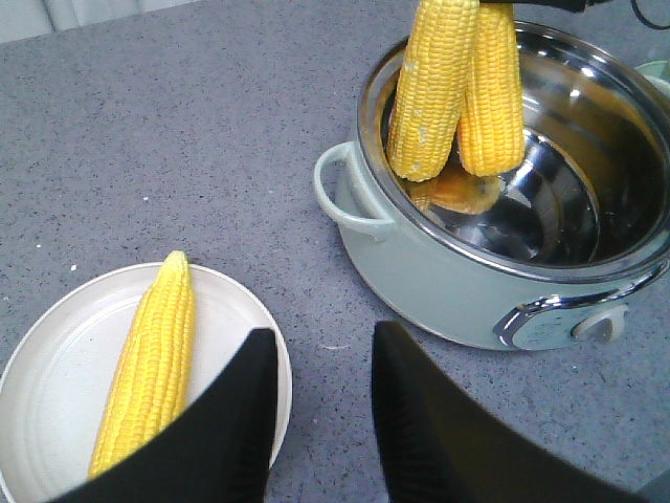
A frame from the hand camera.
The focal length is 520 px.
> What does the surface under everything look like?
dark grey and speckled
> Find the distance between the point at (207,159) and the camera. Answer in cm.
about 49.4 centimetres
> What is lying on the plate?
a yellow corn cob
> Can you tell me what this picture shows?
A yellow corn cob lies on a white plate, beside a pale green pot with a dark inside that has more corn in and above it, all on a speckled grey surface.
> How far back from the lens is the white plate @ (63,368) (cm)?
about 37.3 centimetres
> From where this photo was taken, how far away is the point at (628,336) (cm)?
about 43.2 centimetres
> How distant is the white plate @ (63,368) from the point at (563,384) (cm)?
about 37.6 centimetres
